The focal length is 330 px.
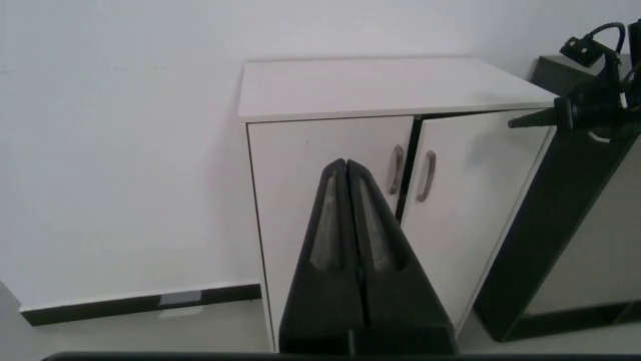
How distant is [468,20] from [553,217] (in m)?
0.500

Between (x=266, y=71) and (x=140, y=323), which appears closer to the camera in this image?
(x=266, y=71)

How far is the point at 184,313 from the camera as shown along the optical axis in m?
1.060

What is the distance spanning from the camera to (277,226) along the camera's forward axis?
0.587 m

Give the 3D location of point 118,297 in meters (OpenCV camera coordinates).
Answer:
(-0.627, 0.354, 1.013)

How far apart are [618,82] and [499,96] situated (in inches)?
6.40

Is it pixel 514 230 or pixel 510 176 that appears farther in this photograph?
pixel 514 230

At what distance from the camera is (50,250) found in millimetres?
865

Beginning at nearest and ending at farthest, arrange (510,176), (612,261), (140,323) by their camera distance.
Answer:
(510,176)
(612,261)
(140,323)

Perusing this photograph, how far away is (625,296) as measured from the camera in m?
0.966

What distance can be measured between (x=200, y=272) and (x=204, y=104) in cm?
55.1

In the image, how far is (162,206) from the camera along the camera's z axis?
33.38 inches

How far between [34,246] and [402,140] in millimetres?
967

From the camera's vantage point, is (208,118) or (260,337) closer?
(208,118)

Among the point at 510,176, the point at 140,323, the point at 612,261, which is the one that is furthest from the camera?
the point at 140,323

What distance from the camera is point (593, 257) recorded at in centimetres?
81.0

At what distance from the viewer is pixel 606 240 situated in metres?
0.774

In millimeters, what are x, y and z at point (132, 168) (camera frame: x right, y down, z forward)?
(-442, -36, 771)

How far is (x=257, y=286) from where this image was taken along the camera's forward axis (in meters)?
1.079

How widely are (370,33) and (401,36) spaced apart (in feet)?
0.231

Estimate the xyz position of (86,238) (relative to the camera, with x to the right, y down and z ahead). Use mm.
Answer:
(-621, 144, 864)

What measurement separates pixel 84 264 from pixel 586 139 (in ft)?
4.229

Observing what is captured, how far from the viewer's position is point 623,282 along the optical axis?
91.9 cm
